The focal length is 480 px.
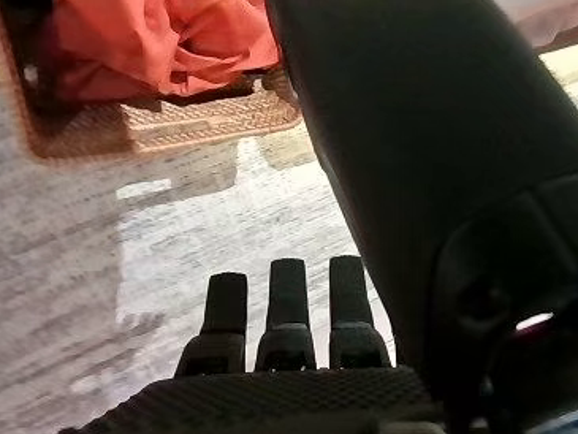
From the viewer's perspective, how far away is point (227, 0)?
18.14 inches

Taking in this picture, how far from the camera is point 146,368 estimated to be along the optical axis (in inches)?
42.31

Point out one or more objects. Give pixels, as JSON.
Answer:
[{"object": "basket", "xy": [141, 125]}]

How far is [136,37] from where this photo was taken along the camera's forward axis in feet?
1.464

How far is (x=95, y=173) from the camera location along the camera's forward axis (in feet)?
2.542

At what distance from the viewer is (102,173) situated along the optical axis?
77.9 cm
